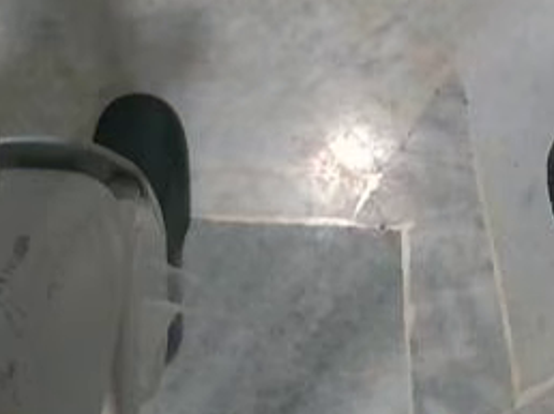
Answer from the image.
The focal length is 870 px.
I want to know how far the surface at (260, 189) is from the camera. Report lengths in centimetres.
63.1 cm
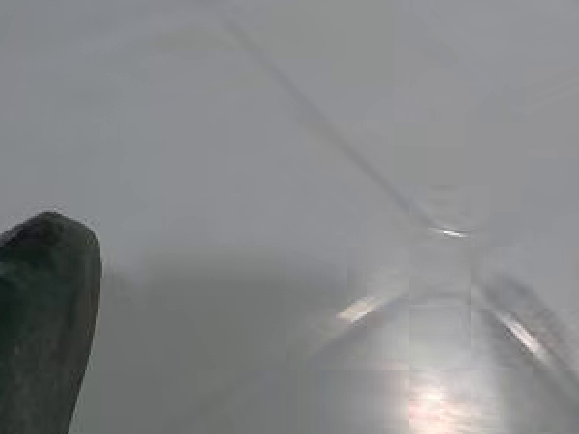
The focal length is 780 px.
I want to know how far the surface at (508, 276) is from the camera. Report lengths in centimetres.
16.2 cm
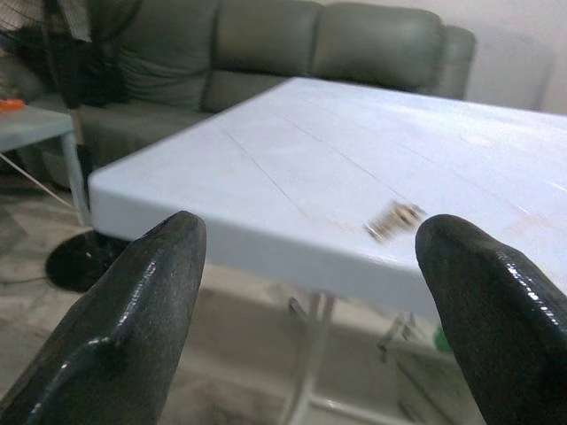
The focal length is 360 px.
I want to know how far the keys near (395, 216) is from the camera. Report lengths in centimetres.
29.0 cm
